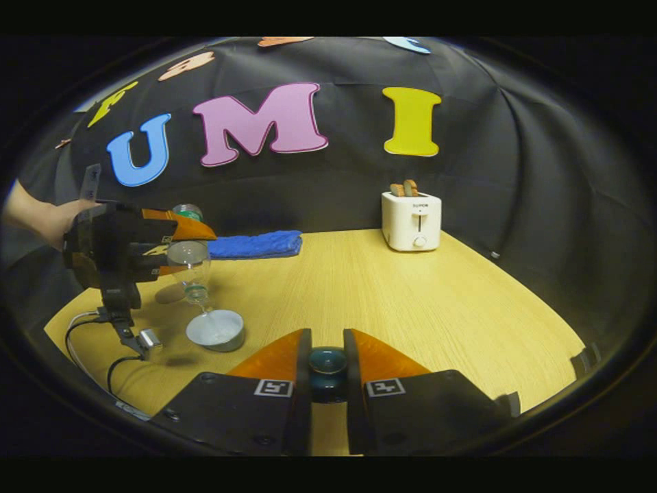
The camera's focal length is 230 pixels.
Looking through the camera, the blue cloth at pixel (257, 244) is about 681mm away.
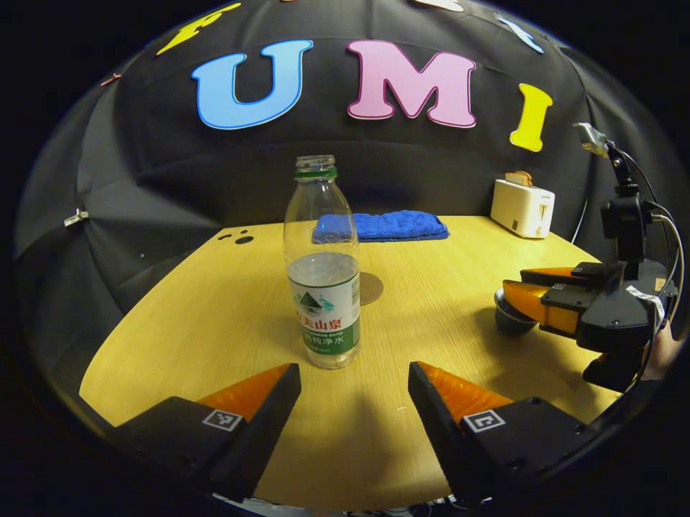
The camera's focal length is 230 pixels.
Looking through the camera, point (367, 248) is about 493mm away.
